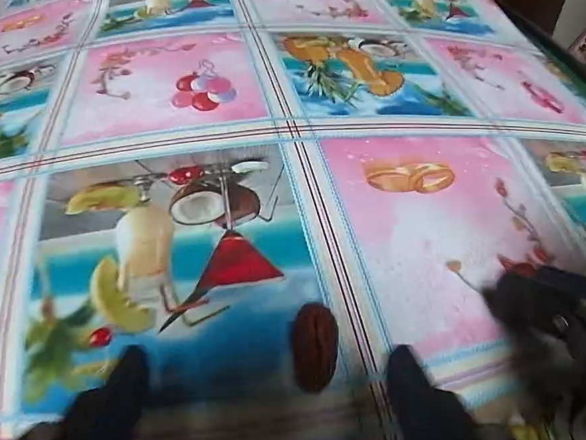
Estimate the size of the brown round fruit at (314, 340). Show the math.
Actual span ~ 3.1 cm
Edges: (314, 303), (314, 392)
Apparent span = 392 - 303 = 89 px
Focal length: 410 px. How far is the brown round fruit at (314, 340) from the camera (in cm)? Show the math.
Distance from the camera = focal length * actual span / apparent span = 410 * 3.1 / 89 = 14.3 cm
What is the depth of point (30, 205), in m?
0.18
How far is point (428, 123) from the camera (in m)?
0.23
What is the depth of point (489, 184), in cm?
19.9
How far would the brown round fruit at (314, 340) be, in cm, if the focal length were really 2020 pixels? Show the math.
Distance from the camera = focal length * actual span / apparent span = 2020 * 3.1 / 89 = 70.4 cm
